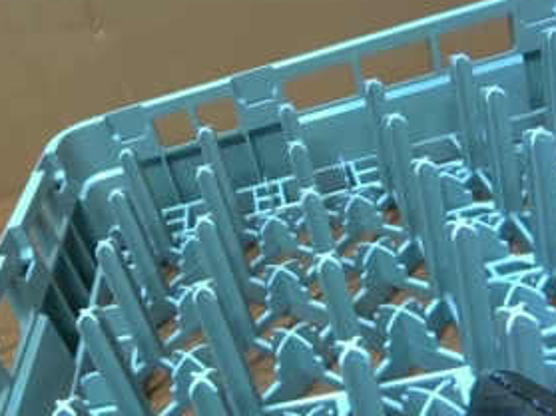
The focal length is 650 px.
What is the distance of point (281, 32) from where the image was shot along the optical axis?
581mm

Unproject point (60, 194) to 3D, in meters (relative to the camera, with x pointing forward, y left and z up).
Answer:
(0.419, 0.147, 0.009)

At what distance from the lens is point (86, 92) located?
0.596 metres

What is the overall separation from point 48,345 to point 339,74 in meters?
0.375

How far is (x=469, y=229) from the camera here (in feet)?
0.878

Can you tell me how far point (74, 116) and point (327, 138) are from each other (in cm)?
27.3

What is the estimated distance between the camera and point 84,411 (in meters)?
0.235

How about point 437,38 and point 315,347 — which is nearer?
point 315,347

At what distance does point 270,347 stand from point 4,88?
0.391 metres

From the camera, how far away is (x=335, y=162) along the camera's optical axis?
0.479 m

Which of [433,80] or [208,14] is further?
[208,14]

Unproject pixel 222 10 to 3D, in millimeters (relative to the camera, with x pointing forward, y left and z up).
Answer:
(567, 50, 176)

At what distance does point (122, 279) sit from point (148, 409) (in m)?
0.073

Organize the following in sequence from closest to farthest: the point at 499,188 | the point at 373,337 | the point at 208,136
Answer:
1. the point at 373,337
2. the point at 499,188
3. the point at 208,136

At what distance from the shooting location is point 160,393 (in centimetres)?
35.8

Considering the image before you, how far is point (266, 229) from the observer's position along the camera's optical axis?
44.1 cm

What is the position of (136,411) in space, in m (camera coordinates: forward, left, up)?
(0.307, 0.068, -0.097)

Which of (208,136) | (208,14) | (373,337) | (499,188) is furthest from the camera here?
(208,14)

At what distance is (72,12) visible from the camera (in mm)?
558

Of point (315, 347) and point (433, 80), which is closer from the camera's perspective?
point (315, 347)

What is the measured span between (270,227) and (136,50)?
24.2cm

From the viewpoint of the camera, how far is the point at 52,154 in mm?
423

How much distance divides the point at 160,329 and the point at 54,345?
0.275 feet
